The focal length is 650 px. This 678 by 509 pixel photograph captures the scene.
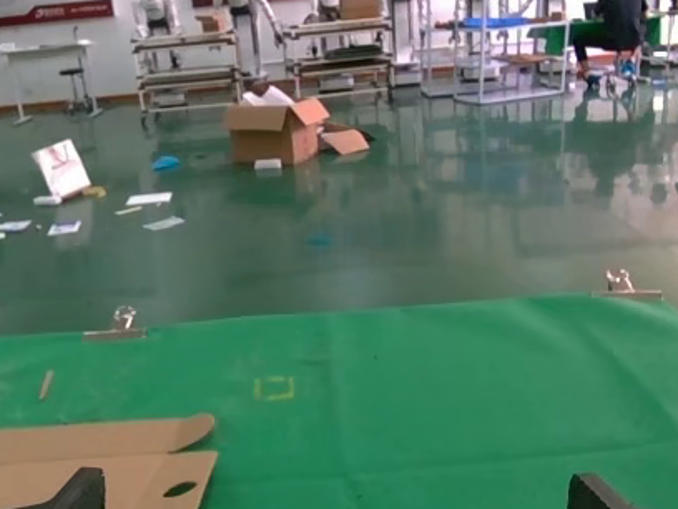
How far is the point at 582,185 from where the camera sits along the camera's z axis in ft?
12.789

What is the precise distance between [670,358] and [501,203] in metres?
3.098

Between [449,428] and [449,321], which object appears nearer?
[449,428]

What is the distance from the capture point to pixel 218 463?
1.781 feet

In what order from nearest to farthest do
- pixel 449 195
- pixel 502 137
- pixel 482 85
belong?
pixel 449 195 < pixel 502 137 < pixel 482 85

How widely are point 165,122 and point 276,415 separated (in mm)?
5859

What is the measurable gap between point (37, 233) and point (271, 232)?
1.355 m

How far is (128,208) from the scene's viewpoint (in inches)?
151.42

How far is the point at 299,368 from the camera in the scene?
2.217 feet

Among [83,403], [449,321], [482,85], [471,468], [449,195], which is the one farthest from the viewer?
[482,85]

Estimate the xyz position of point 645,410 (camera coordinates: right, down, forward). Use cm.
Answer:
(26.1, 13.2, 58.0)

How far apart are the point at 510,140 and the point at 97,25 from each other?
13.512 feet

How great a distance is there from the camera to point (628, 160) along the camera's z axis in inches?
169.12

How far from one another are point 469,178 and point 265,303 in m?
1.940

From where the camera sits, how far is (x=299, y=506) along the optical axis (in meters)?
0.496

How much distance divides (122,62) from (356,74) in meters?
2.362

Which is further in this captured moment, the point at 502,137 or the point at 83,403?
the point at 502,137

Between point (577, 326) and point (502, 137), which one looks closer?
point (577, 326)

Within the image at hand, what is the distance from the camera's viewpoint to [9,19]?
19.631 feet

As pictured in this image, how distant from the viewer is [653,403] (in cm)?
59.0

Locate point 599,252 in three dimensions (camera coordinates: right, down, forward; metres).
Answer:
(1.172, -0.015, 3.021)

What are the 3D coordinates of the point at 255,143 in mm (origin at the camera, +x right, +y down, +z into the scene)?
(-577, -759, 4410)

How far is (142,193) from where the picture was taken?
409.3 centimetres
